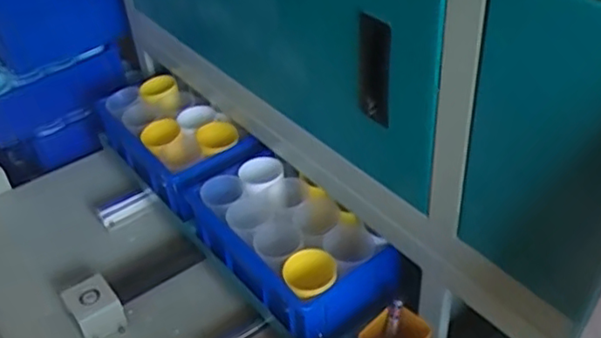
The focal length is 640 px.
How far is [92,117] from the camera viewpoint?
115.8 centimetres

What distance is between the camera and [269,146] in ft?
3.153

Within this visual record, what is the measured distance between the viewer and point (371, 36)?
0.618 m

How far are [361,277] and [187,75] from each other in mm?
562

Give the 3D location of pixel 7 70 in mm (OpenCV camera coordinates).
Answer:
(-491, -165, 1079)

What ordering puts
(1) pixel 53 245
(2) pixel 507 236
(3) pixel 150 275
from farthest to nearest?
(1) pixel 53 245 > (3) pixel 150 275 > (2) pixel 507 236

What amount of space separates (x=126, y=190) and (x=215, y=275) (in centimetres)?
23.7

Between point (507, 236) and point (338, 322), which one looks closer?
point (507, 236)

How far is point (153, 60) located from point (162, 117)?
0.542ft

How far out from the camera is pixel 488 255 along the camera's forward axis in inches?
24.62

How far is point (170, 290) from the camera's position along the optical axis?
93.5 cm

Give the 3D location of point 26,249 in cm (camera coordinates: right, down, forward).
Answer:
(-45.9, 13.5, 108.2)

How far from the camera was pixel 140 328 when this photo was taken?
0.911m

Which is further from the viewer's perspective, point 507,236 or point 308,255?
point 308,255

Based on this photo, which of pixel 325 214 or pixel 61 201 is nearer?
pixel 325 214

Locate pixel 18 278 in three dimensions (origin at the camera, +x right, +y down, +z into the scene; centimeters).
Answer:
(-47.5, 18.4, 108.8)

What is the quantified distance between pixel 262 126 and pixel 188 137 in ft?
0.364

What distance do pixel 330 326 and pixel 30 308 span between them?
1.965 feet

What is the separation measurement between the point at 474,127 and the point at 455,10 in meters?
0.107

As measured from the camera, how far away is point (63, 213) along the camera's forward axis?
1.079m

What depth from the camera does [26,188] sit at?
1.124m

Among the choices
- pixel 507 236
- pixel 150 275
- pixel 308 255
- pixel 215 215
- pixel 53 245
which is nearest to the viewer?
pixel 507 236

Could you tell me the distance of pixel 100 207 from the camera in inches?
40.54
